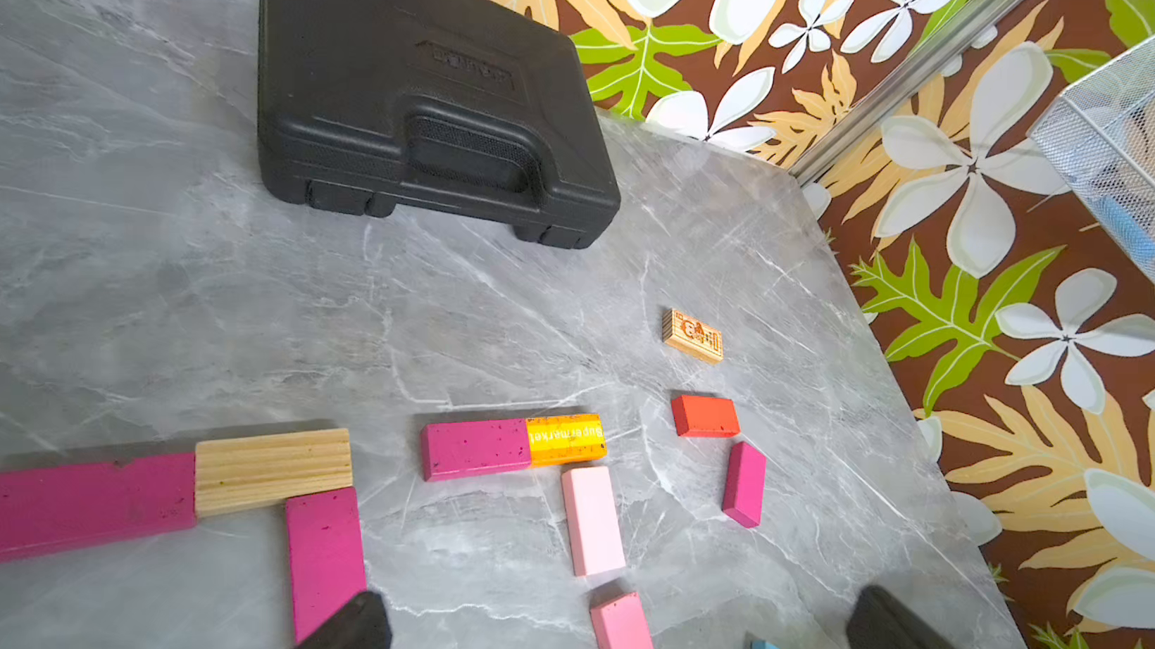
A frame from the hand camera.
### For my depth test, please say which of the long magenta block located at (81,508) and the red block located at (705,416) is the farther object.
red block

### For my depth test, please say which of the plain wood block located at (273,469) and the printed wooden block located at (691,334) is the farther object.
printed wooden block

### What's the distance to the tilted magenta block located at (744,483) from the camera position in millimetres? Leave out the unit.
388

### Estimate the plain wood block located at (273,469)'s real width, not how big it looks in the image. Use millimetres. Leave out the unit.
30

